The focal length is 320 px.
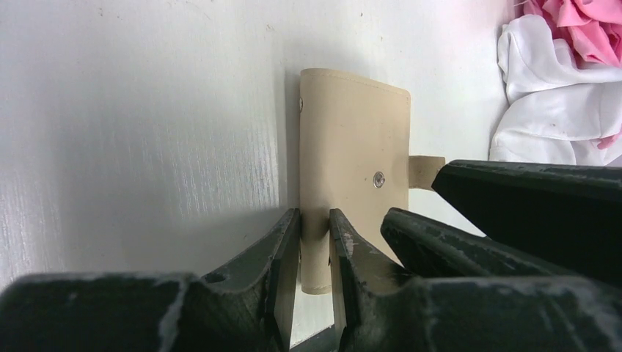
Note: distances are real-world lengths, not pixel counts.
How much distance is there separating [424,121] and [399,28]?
0.216 feet

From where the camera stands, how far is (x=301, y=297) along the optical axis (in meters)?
0.155

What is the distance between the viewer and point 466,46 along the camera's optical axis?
0.277 m

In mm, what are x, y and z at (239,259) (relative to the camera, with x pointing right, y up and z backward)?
(-22, -23, -89)

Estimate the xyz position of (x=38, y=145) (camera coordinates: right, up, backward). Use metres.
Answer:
(-0.080, 0.009, -0.090)

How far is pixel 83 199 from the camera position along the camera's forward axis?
97 millimetres

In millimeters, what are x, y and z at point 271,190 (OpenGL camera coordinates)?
(-20, -6, -143)

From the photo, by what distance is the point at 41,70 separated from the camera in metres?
0.090

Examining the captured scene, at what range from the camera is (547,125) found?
311mm

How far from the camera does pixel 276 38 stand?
14.5 centimetres

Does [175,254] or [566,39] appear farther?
[566,39]

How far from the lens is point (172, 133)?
0.376 feet

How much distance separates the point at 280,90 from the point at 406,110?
7.5 cm

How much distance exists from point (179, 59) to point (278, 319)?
96 mm

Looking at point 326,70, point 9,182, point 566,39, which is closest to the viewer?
point 9,182

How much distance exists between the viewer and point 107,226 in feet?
0.331

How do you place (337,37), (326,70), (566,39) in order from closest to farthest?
(326,70), (337,37), (566,39)

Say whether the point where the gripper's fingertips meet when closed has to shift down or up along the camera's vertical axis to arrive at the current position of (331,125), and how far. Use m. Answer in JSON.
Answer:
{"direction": "up", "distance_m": 0.042}

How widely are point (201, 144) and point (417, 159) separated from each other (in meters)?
0.115

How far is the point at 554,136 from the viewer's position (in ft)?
1.016

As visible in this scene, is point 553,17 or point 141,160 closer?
point 141,160

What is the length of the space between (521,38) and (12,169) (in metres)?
0.391

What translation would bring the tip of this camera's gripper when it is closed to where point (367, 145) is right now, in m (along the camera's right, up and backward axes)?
(0.028, 0.034, -0.010)

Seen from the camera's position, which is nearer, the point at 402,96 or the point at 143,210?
the point at 143,210

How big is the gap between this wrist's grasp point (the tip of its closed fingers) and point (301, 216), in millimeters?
6

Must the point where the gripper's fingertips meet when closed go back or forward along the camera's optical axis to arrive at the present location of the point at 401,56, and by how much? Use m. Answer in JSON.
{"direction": "forward", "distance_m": 0.062}

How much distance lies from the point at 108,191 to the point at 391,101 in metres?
0.134
